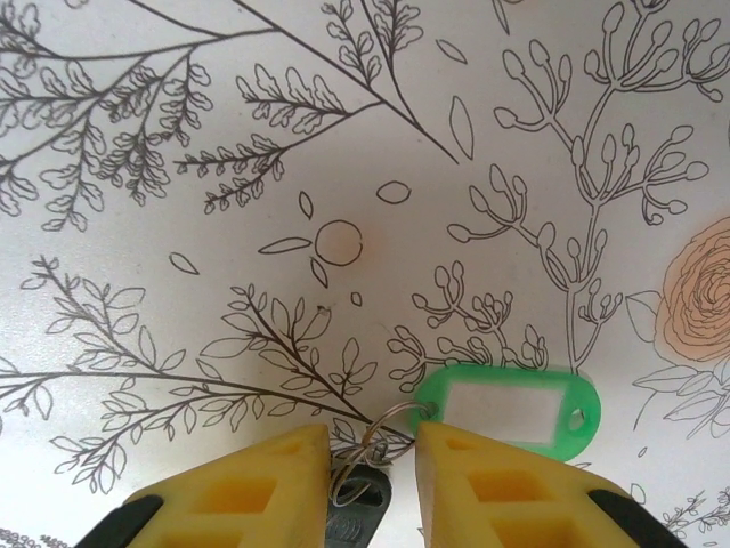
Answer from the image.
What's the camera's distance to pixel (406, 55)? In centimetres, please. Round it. 8
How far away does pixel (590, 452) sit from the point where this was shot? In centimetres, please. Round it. 12
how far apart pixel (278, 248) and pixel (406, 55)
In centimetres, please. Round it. 4
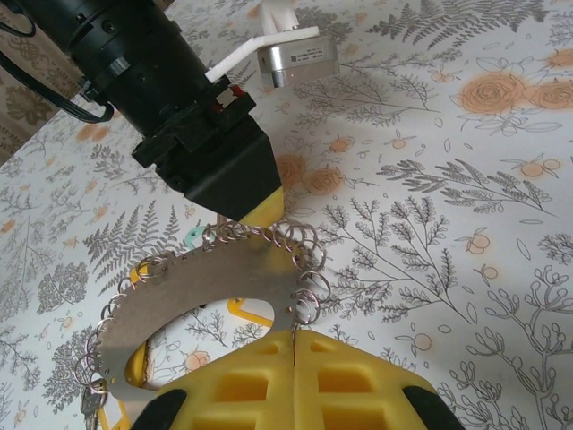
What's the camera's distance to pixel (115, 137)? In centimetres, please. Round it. 46
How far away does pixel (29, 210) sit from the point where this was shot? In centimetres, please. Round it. 44
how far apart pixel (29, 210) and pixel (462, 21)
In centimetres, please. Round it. 54
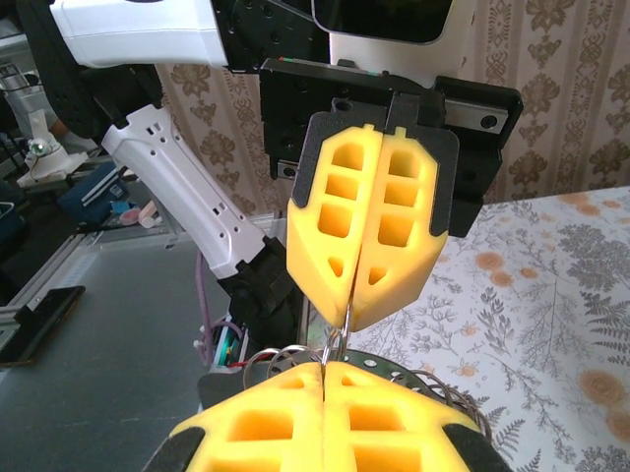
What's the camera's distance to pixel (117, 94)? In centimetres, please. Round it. 36
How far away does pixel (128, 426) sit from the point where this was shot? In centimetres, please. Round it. 47
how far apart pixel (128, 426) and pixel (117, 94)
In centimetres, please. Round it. 39
